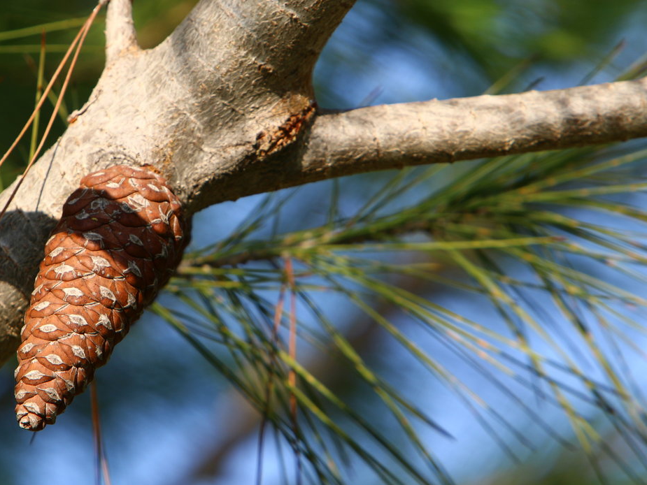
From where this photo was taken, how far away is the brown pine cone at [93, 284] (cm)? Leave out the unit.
29
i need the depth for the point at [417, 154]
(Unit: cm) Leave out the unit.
33
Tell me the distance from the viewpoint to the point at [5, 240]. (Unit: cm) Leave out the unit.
31
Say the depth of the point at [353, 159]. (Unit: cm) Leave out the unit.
33
